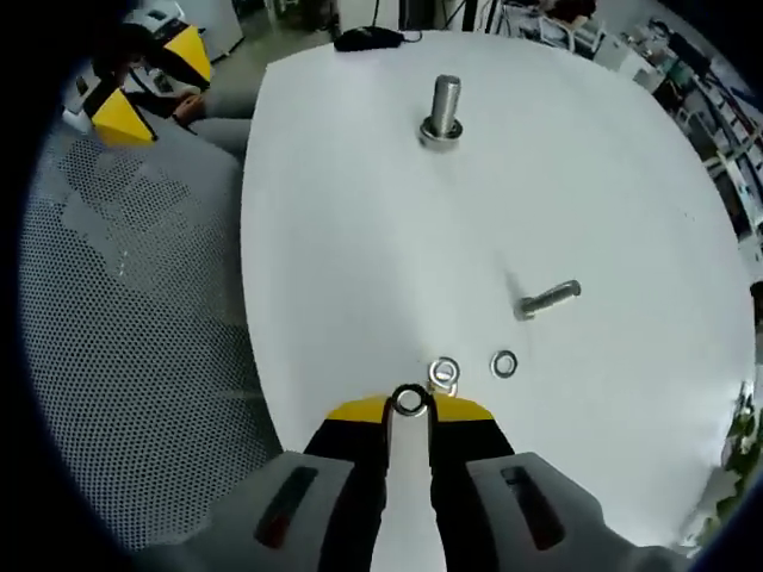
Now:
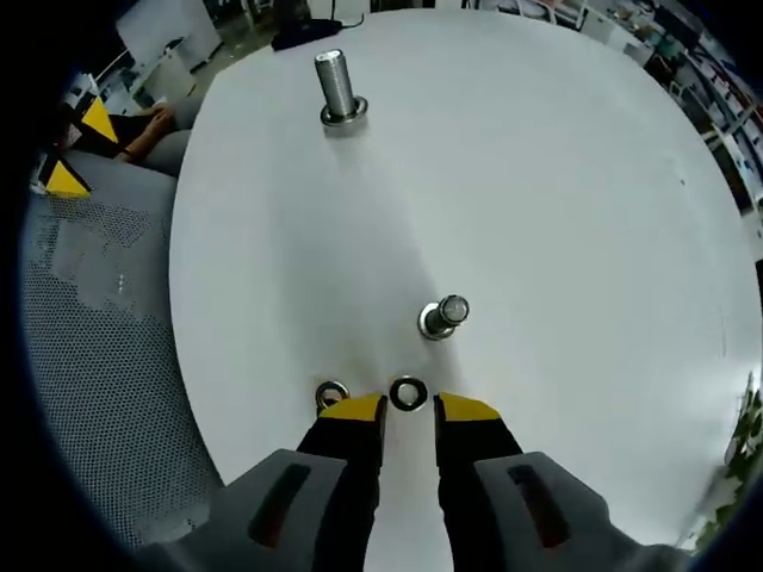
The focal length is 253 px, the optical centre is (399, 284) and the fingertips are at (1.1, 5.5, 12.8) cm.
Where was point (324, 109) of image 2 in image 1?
[425, 123]
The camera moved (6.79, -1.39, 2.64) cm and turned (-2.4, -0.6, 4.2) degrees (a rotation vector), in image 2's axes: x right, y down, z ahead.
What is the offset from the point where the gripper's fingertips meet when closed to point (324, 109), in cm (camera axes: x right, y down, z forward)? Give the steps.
In image 1: (425, 123)
Lens distortion: too large to triangulate
Depth: about 15.1 cm
Right of the camera: about -5.6 cm
Down from the camera: about -13.3 cm
From the fingertips = (right, down, depth) - fingertips = (-5.6, -13.3, 15.1) - (1.1, 5.5, 12.8) = (-6.7, -18.8, 2.3) cm
Would closing now pinch that exact spot? no
